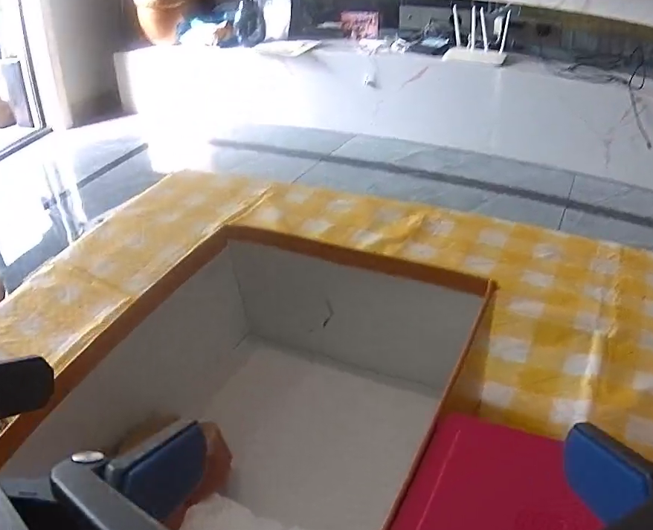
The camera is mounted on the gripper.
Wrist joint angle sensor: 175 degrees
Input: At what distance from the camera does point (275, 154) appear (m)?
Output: 1.80
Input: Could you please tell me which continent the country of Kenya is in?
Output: Africa
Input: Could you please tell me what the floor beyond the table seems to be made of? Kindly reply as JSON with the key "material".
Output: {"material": "glossy tiles"}
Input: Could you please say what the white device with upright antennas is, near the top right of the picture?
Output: A Wi-Fi router
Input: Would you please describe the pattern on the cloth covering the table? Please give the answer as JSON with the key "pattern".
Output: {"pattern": "yellow and white checks"}
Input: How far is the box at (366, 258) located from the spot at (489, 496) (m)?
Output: 0.19
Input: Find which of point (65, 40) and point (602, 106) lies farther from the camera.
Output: point (65, 40)
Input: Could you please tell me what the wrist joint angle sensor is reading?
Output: The wrist joint angle sensor reads 175 degrees.
